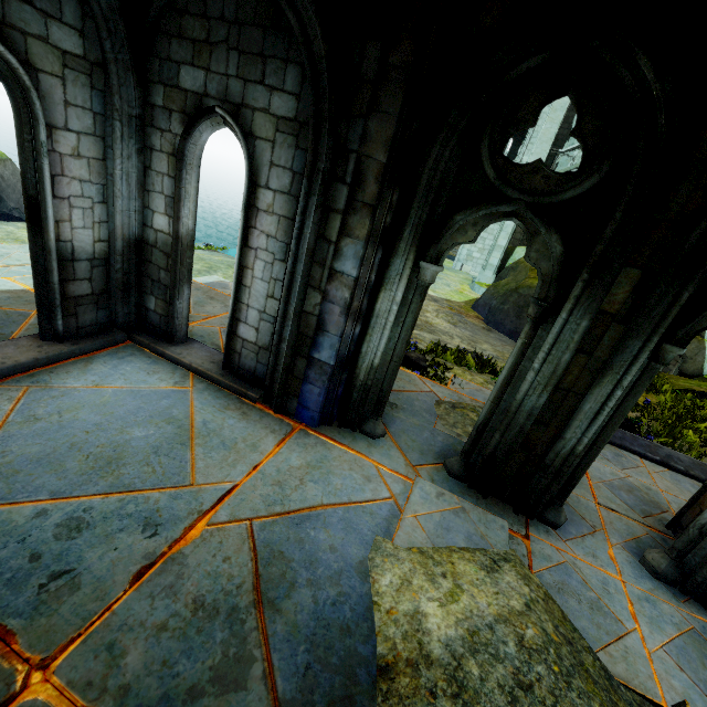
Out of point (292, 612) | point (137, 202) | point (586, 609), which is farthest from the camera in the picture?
point (137, 202)

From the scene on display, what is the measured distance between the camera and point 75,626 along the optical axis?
2078 millimetres

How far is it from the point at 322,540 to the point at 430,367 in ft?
15.6

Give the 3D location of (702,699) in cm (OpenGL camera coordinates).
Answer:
(264, -262, -268)

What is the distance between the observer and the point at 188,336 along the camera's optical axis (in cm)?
547

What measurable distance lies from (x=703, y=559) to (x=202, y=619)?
4.60 meters

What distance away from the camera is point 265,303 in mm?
4102

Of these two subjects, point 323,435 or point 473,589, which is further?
point 323,435

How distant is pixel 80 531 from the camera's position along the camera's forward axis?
255 cm

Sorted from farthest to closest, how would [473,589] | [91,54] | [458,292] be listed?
[458,292]
[91,54]
[473,589]

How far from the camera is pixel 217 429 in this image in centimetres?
384

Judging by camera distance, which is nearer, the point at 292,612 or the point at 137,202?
the point at 292,612

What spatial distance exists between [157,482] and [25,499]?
2.82ft

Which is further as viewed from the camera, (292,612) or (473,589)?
(473,589)

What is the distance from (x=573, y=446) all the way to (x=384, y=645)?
2.51 m

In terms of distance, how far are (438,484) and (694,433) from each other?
269 inches

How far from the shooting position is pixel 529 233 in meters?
3.20

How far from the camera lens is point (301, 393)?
4215 mm

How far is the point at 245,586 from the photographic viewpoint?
2518mm

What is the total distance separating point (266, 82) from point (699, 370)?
2819cm

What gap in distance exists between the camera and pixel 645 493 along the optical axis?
16.2 feet

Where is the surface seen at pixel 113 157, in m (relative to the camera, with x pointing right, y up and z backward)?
(-2.67, 2.18, -3.94)

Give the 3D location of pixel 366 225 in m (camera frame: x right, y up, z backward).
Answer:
(0.12, 1.20, -3.32)
